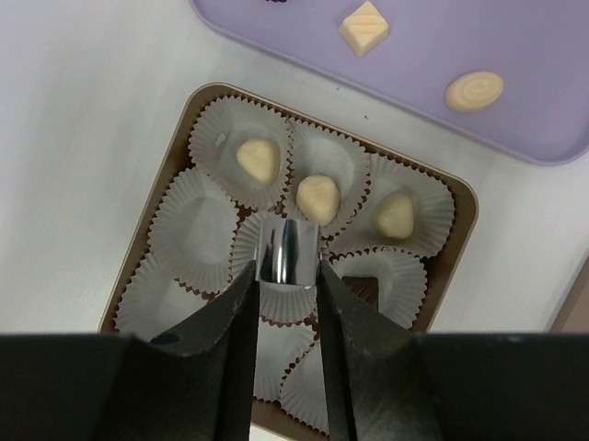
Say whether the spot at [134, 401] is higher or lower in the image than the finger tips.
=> Lower.
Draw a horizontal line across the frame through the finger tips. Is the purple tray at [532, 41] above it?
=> Yep.
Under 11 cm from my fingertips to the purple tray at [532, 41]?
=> Nope.
